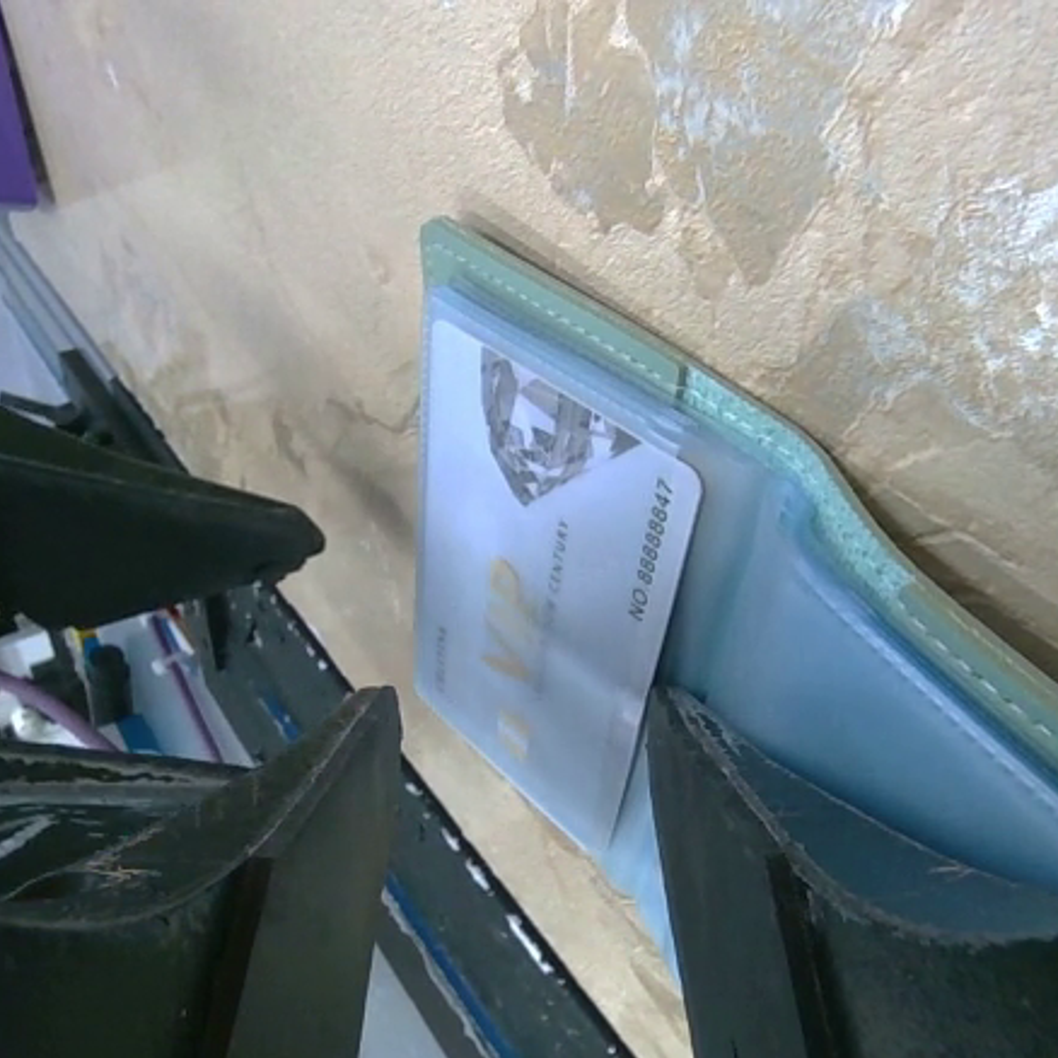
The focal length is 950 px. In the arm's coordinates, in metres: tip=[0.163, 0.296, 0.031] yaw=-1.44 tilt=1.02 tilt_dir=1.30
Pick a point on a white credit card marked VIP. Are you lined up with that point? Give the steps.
White credit card marked VIP: pixel (561, 520)
Where the gripper would land if lowered vertically: (582, 683)
Offset right in the picture ≈ -0.003 m
Offset up in the picture ≈ 0.029 m
Picture right, in the arm's axes = (cos(yaw), sin(yaw)) = (cos(-1.44), sin(-1.44)) = (0.130, -0.991)
Picture up, in the arm's axes = (-sin(yaw), cos(yaw)) = (0.991, 0.130)
Move = offset right · picture right + offset up · picture up = -0.003 · (0.130, -0.991) + 0.029 · (0.991, 0.130) = (0.028, 0.007) m
Goal = tip + move = (0.163, 0.296) + (0.028, 0.007) = (0.191, 0.303) m
Length of the move = √(0.028² + 0.007²) = 0.029 m
Lined up (within 0.02 m)? 0.029 ≥ 0.02, so no
